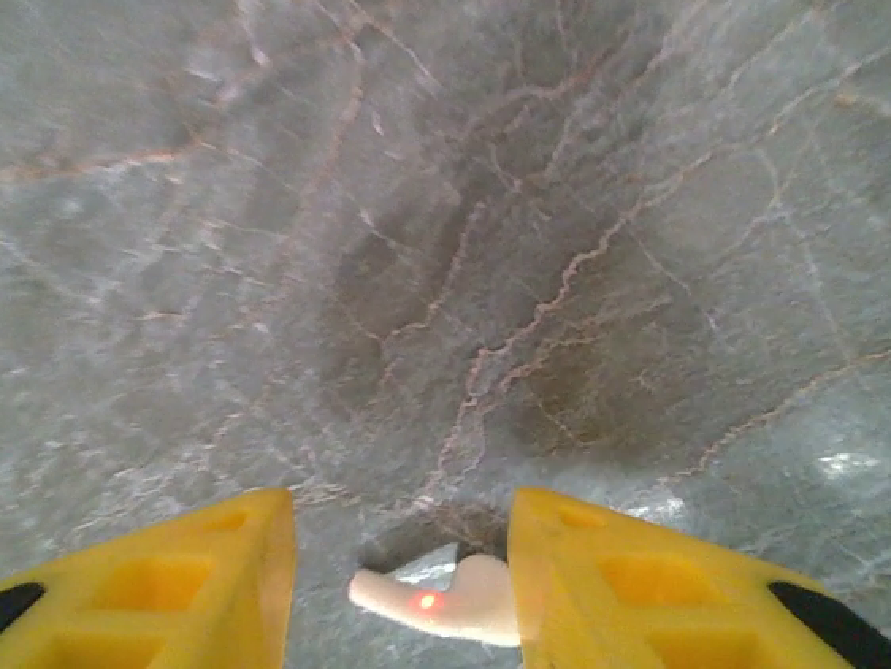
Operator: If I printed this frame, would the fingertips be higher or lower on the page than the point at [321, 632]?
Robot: higher
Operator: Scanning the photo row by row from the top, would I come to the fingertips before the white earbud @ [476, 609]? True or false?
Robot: true
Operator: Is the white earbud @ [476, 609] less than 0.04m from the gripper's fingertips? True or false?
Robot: true
